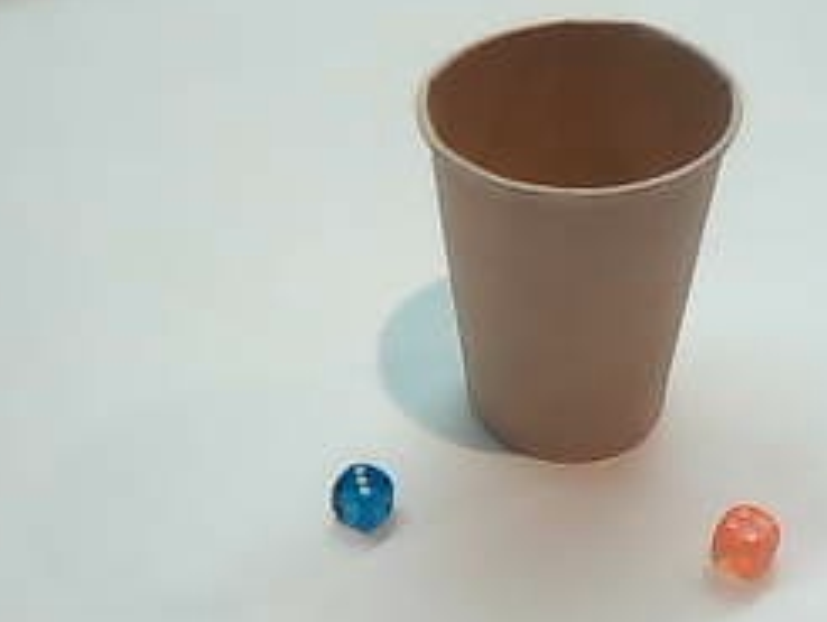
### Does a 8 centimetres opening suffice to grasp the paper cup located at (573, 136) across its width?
yes

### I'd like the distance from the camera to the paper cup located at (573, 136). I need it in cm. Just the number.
39.4

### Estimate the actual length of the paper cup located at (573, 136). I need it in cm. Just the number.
10.6

